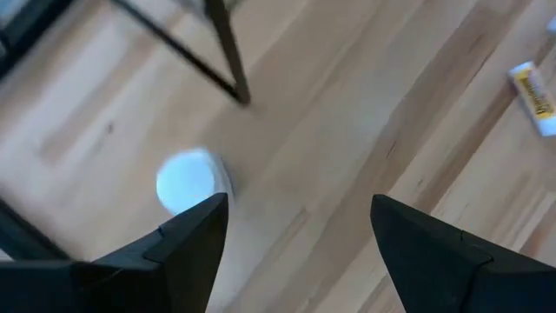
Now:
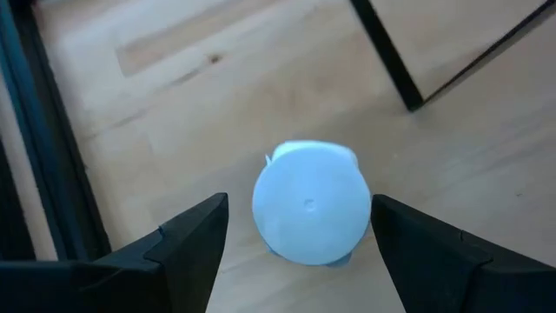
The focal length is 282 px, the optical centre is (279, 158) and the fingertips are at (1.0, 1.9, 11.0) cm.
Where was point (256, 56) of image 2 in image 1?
[140, 111]
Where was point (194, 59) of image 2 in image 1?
[98, 133]
